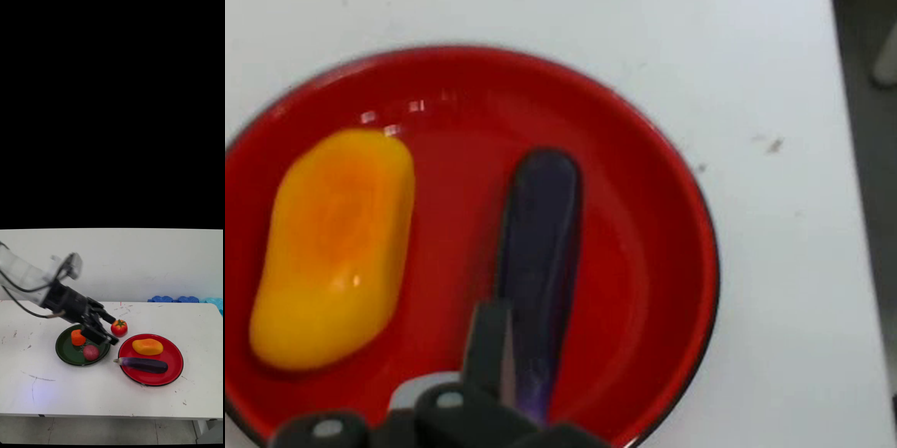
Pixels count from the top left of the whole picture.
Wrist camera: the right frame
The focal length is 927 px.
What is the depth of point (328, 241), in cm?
40.5
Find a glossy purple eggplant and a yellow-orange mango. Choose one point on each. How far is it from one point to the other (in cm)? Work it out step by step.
Glossy purple eggplant: pixel (539, 247), depth ≈ 41.8 cm
Yellow-orange mango: pixel (337, 247), depth ≈ 40.4 cm
Gap in the image plane ≈ 8.7 cm
Depth gap = 41.8 - 40.4 = 1.4 cm
Straight-line distance = sqrt(gap in the image plane^2 + depth gap^2) = sqrt(8.7^2 + 1.4^2) = 8.8 cm
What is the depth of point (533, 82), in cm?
50.0
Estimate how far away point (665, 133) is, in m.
0.527
